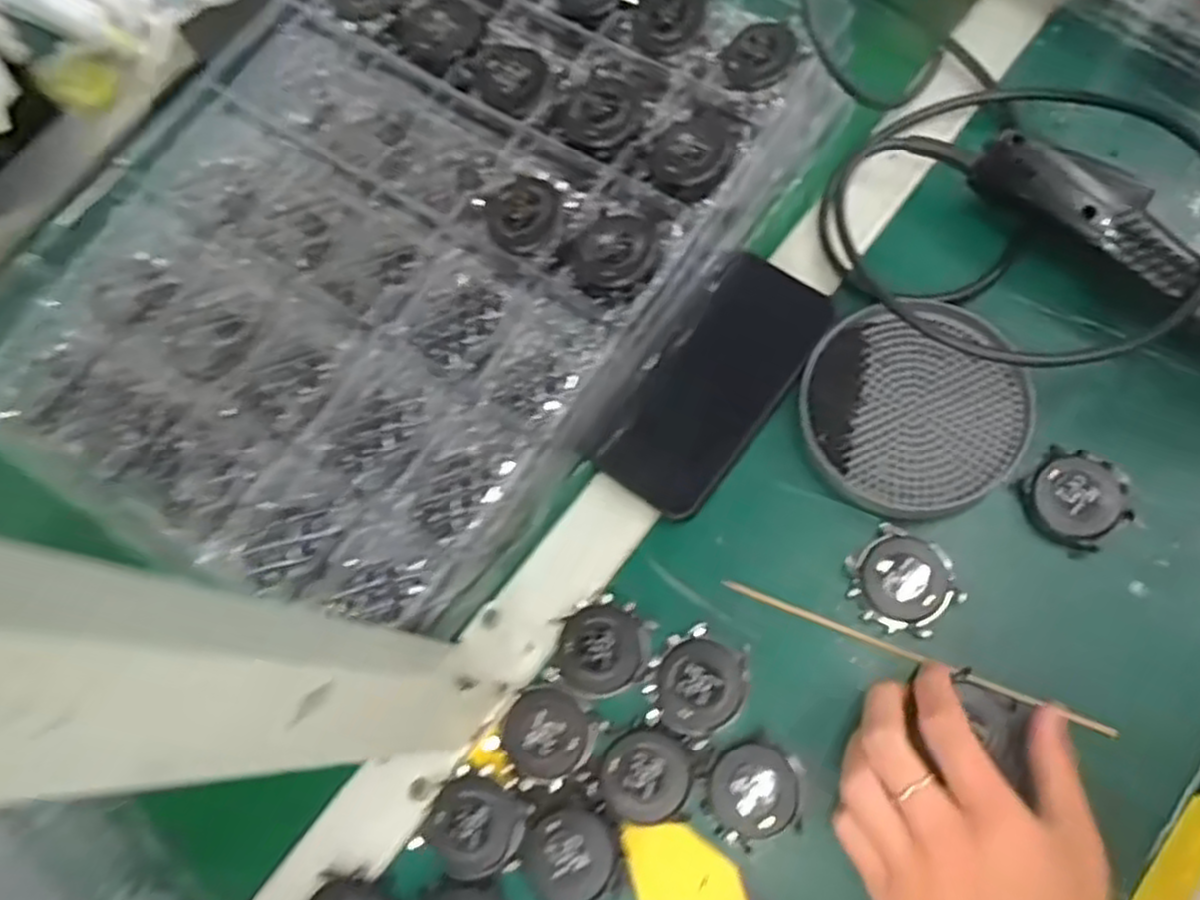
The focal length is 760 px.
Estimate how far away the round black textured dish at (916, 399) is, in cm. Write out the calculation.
Edges: (798, 411), (1034, 411)
Real span ≈ 12.4 cm
Span in the image = 1034 − 798 = 236 px
Depth = focal length × real span / span in the image = 760 × 12.4 / 236 = 39.9 cm
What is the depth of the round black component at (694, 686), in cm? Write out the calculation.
Edges: (700, 630), (700, 740)
Real span ≈ 5.3 cm
Span in the image = 740 − 630 = 110 px
Depth = focal length × real span / span in the image = 760 × 5.3 / 110 = 36.6 cm
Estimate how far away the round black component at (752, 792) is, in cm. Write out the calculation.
Edges: (751, 738), (751, 847)
Real span ≈ 5.1 cm
Span in the image = 847 − 738 = 109 px
Depth = focal length × real span / span in the image = 760 × 5.1 / 109 = 35.6 cm
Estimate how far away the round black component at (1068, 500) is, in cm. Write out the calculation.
Edges: (1018, 500), (1132, 500)
Real span ≈ 5.7 cm
Span in the image = 1132 − 1018 = 114 px
Depth = focal length × real span / span in the image = 760 × 5.7 / 114 = 38.0 cm
